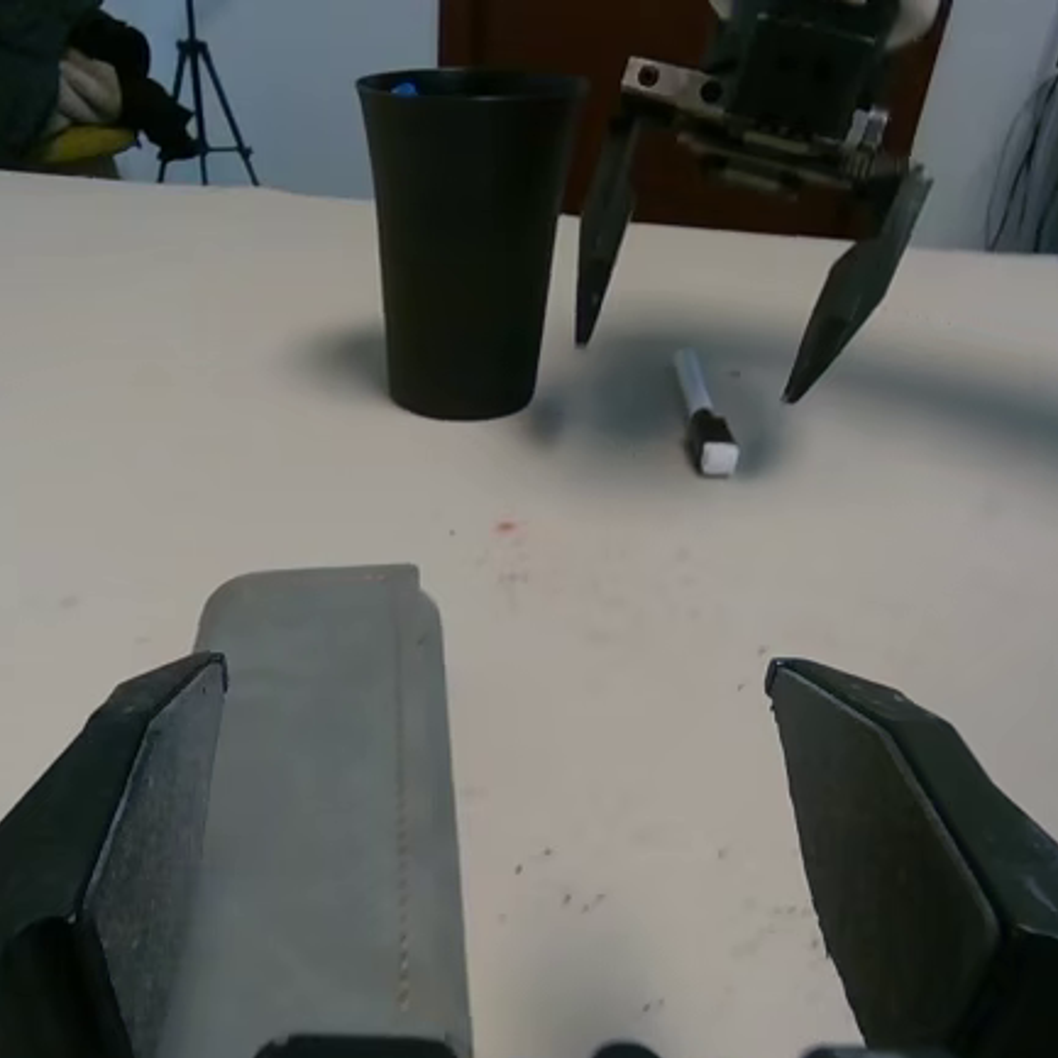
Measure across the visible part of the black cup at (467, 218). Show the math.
Actual size: about 13.3 cm
Edge pixels: (461, 419), (472, 72)
Size in the image = sqrt((472 - 461)^2 + (419 - 72)^2) = 347 px
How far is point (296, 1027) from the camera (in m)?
0.139
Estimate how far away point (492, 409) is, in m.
0.370
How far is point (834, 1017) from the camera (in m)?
0.166
